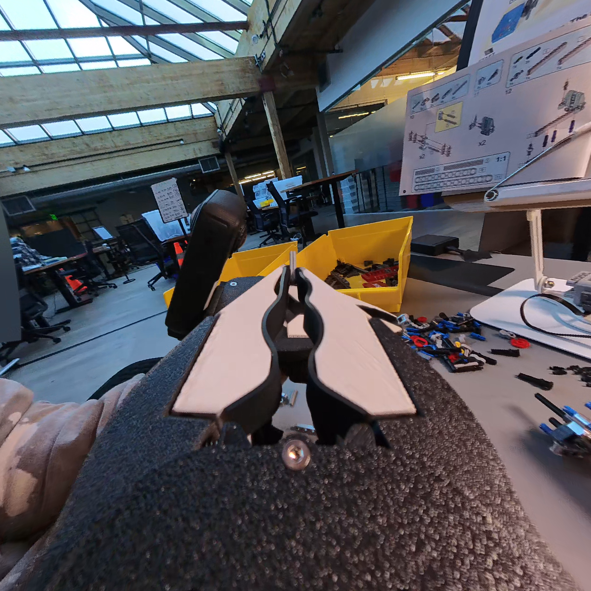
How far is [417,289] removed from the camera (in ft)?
1.529

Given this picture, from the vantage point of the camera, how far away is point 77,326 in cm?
325.5

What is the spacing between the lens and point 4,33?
3.509 metres

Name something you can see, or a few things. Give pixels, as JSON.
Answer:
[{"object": "thin grey metal-look axle rod", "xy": [292, 263]}]

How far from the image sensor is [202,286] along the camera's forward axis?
16.8 centimetres

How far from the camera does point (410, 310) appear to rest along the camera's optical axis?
0.407m

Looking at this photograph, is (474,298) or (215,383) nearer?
(215,383)

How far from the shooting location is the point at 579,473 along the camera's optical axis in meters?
0.169

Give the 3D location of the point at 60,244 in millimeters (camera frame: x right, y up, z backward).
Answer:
(-4738, 1032, -4992)

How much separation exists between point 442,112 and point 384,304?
260 millimetres

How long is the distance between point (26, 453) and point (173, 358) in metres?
0.277

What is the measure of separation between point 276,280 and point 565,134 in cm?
31.0

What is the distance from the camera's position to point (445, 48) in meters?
3.450

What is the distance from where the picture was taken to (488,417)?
219 mm

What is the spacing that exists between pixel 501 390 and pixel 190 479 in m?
0.297

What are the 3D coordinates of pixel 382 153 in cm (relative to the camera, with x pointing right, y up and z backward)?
(168.5, 274.3, -478.9)

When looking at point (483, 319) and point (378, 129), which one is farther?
point (378, 129)

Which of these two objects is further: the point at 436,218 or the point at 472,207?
the point at 436,218
